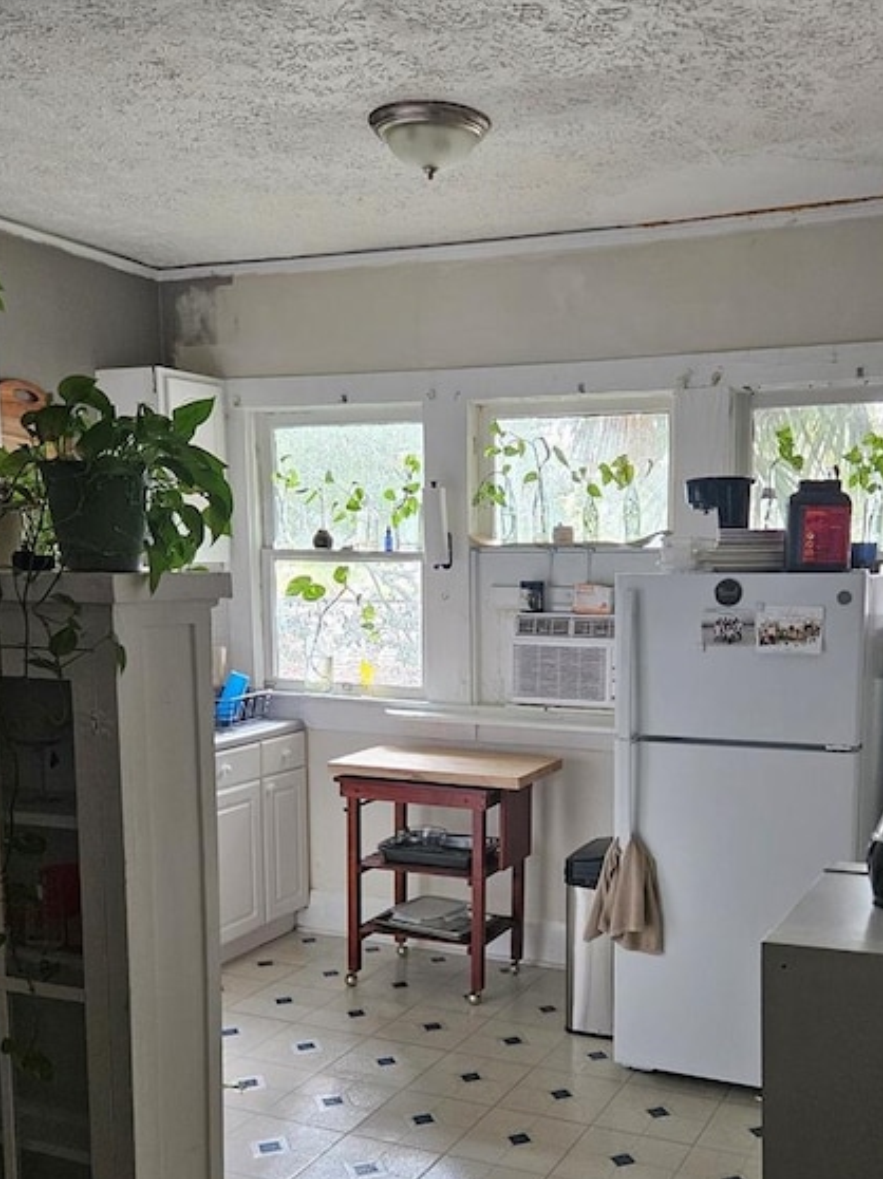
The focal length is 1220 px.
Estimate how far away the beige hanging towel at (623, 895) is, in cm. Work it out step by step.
Edges: (632, 835), (632, 952)
Real size: about 35.1 cm
Apparent size = 952 - 835 = 117 px
Depth = focal length * real size / apparent size = 1220 * 35.1 / 117 = 366.0 cm
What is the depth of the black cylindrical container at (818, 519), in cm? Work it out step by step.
Edges: (819, 479), (819, 572)
Real size: about 26.1 cm
Apparent size = 572 - 479 = 93 px
Depth = focal length * real size / apparent size = 1220 * 26.1 / 93 = 342.4 cm
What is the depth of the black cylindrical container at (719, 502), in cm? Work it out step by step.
Edges: (686, 501), (751, 501)
Real size: about 19.6 cm
Apparent size = 751 - 686 = 65 px
Depth = focal length * real size / apparent size = 1220 * 19.6 / 65 = 367.9 cm
